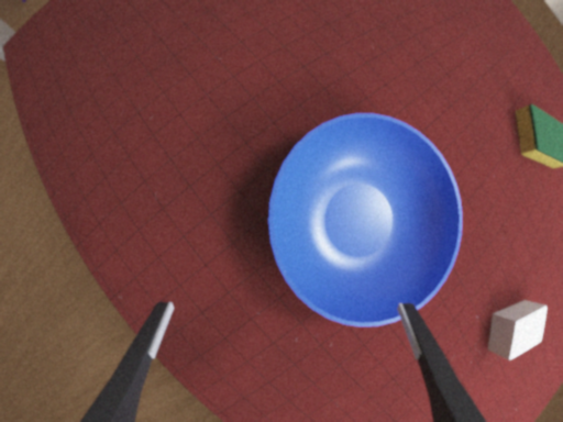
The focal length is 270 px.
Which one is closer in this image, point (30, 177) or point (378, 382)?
point (378, 382)

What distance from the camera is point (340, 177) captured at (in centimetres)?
23.0

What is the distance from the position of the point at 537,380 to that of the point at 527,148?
0.385 m

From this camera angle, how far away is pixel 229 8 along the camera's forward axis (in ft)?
0.769

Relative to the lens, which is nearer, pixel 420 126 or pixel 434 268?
pixel 434 268

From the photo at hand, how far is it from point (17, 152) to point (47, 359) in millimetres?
1187

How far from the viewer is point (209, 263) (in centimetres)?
22.1

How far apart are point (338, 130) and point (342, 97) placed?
0.196 ft

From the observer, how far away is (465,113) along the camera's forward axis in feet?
0.831

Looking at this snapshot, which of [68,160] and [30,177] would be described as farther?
[30,177]

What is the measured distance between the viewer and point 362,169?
232 mm

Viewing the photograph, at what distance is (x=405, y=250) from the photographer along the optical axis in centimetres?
22.8

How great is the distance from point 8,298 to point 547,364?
2.178 metres

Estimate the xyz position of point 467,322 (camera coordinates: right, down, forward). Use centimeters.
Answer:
(20.9, 12.5, 24.1)

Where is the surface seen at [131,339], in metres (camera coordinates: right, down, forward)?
(-0.695, 0.594, 1.047)

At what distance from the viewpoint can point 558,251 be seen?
26.3 centimetres

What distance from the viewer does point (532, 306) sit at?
225 millimetres
